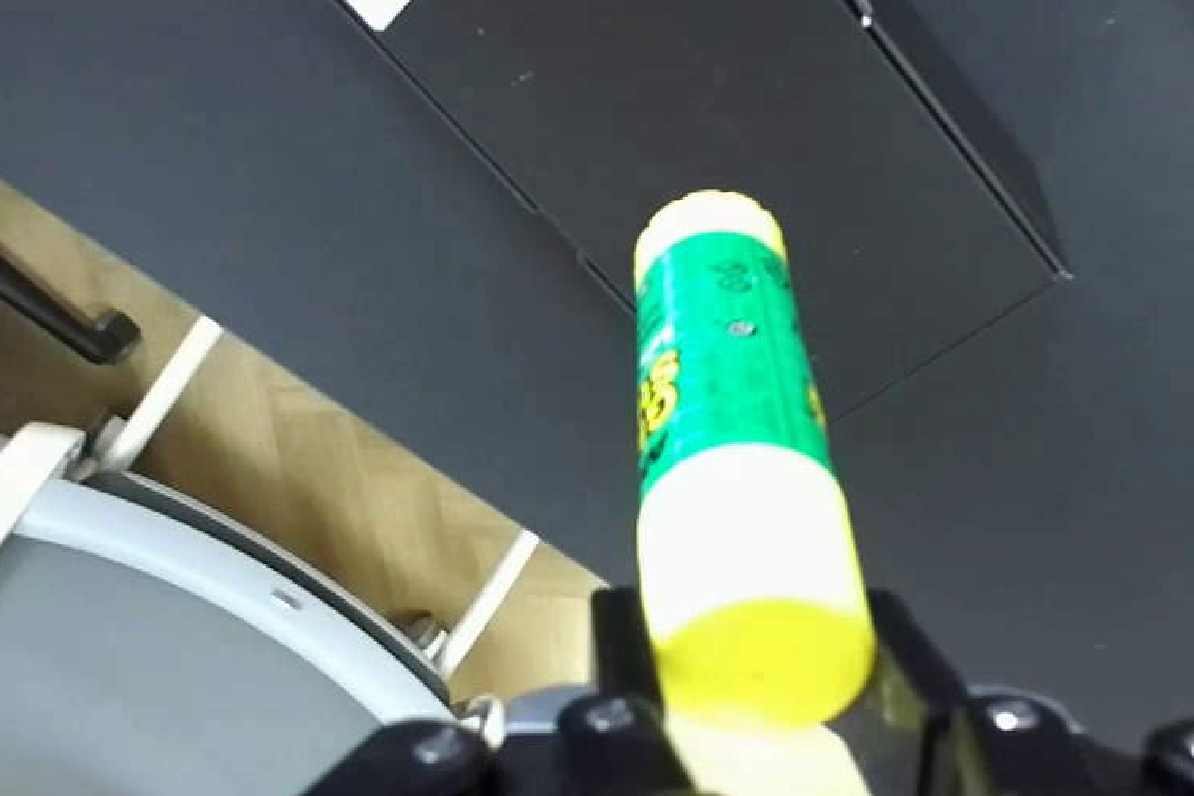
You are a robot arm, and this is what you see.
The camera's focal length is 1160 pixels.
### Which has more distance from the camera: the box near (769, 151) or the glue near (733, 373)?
the box

